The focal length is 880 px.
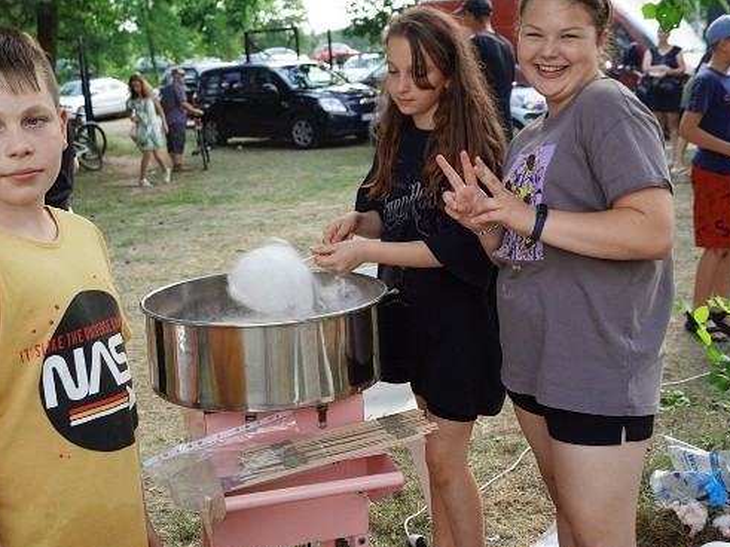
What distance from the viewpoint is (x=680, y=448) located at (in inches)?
127

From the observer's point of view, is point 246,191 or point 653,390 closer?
point 653,390

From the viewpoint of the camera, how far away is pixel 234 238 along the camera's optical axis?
349 inches

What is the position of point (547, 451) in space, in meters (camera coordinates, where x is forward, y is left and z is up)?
(2.15, -0.44, -0.43)

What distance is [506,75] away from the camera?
14.8ft

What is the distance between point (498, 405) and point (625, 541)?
0.55 meters

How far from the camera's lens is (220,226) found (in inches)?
377

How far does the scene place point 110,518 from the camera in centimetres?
152

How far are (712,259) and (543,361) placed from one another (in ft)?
11.5

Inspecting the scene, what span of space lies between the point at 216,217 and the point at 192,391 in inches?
330

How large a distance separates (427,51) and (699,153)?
3.26m

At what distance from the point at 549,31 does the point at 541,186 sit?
1.12 feet

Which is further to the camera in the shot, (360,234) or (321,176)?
(321,176)

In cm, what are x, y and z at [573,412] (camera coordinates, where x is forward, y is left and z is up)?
(192, -45, -30)

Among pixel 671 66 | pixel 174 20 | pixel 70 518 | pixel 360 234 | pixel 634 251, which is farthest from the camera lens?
pixel 174 20

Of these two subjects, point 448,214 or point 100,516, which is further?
point 448,214

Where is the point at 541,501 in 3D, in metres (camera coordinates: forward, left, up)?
(3.48, -0.69, -0.89)

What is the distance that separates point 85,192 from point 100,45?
6.93 metres

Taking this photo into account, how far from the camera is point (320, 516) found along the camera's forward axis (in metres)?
2.14

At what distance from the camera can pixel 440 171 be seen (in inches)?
89.6

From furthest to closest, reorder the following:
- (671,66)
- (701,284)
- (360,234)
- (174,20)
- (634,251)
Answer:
1. (174,20)
2. (671,66)
3. (701,284)
4. (360,234)
5. (634,251)

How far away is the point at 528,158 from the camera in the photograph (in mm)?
2029

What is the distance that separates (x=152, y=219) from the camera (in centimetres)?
1033
